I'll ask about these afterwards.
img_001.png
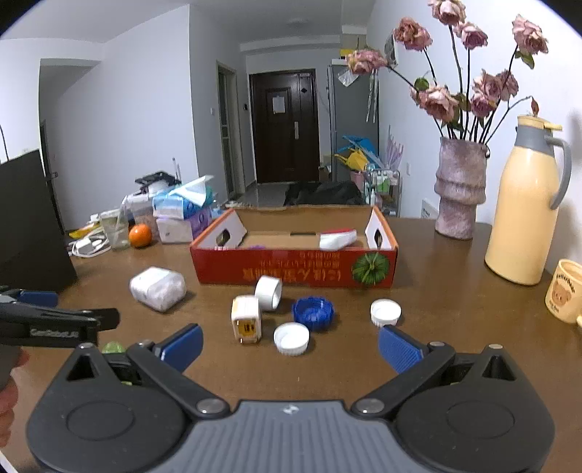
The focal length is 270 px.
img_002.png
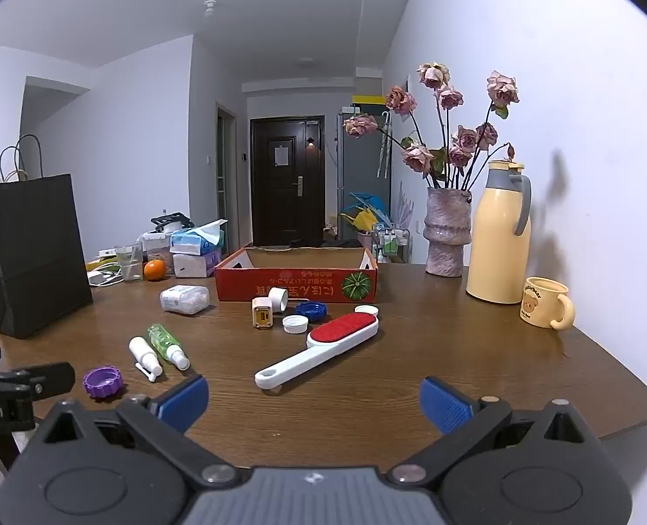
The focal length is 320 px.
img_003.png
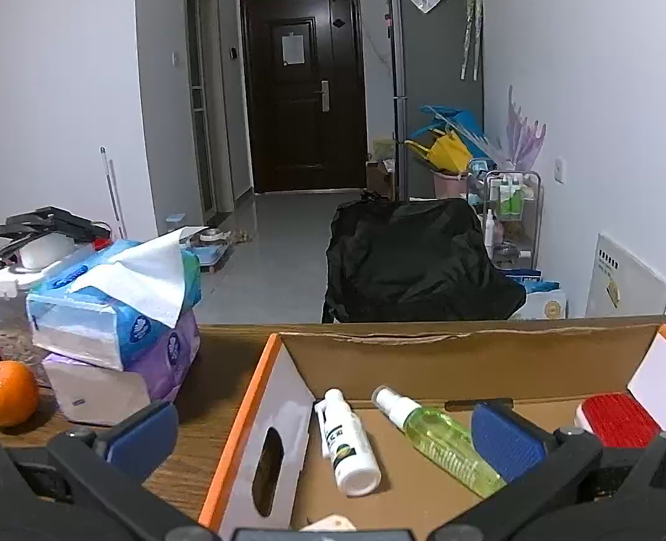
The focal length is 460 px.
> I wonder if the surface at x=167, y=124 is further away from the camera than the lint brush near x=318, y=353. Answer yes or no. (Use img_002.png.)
Yes.
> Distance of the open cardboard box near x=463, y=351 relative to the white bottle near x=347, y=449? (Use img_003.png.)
Around 0.12 m.
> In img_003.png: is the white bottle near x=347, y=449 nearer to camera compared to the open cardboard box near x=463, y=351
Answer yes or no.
Yes.
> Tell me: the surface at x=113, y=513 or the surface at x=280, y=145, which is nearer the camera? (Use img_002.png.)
The surface at x=113, y=513.
